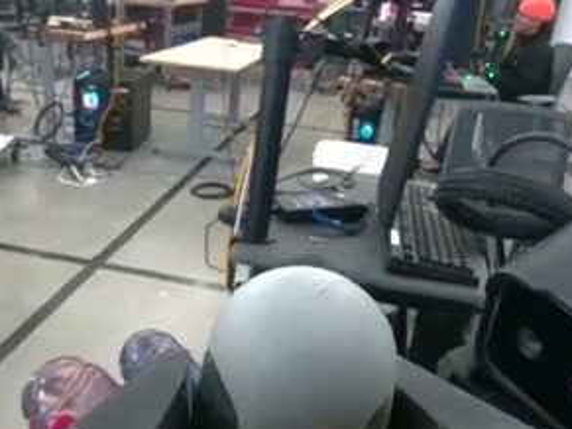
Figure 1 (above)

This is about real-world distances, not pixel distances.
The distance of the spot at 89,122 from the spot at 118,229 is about 1.51 m.
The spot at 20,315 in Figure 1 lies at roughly 2.62 m from the camera.
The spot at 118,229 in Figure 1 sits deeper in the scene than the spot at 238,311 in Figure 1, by 3.46 m.
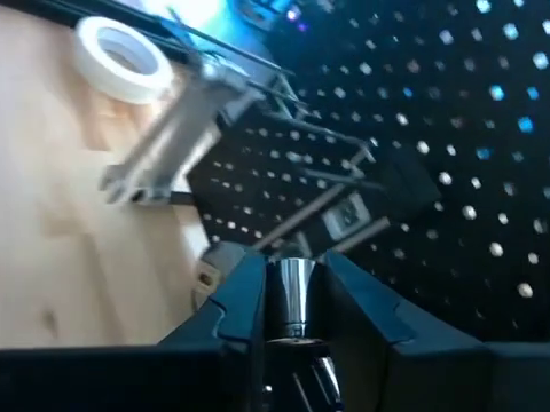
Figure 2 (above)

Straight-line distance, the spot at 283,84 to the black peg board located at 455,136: 0.14 m.
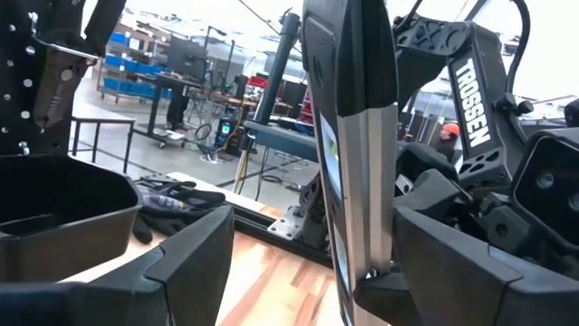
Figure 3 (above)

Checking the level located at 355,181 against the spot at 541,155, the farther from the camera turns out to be the spot at 541,155.
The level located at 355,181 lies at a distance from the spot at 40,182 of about 0.28 m.
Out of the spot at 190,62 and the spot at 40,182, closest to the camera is the spot at 40,182.
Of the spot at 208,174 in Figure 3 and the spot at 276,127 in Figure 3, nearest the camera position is the spot at 276,127 in Figure 3.
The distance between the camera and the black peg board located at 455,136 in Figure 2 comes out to 0.23 m.
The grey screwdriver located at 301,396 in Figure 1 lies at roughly 0.08 m from the camera.
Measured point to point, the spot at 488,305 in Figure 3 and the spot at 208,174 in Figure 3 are 3.74 m apart.
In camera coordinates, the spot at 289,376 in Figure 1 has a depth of 0.08 m.
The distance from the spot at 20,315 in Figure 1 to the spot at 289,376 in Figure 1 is 2.81 m.
